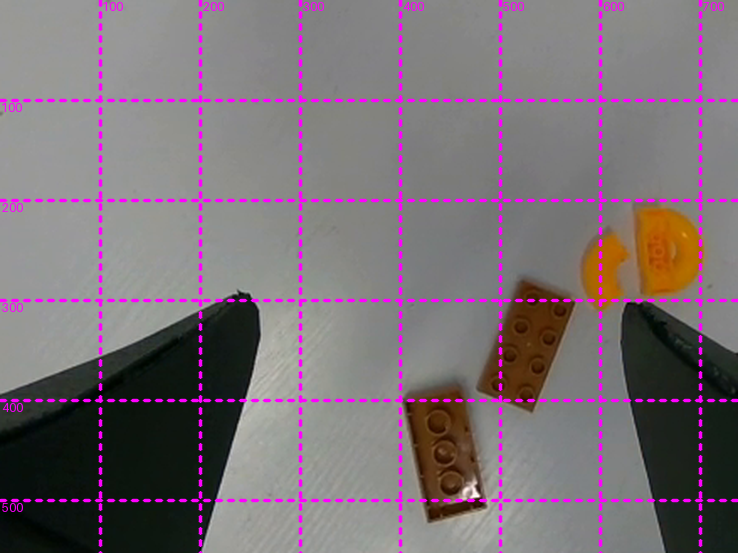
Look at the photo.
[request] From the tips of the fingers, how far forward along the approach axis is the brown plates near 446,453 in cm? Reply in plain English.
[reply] The brown plates near 446,453: 4.9cm.
